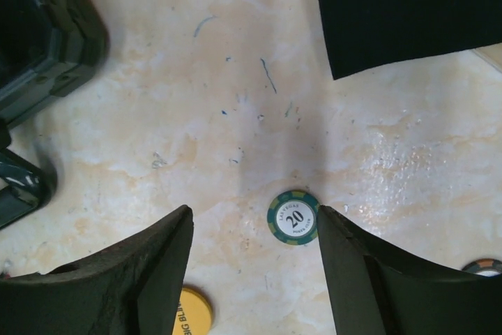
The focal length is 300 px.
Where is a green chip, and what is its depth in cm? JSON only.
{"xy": [291, 214], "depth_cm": 21.2}
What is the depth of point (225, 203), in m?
0.220
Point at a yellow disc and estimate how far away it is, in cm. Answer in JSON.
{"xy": [193, 322], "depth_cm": 23.4}
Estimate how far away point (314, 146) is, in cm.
20.3
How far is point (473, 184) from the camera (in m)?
0.193
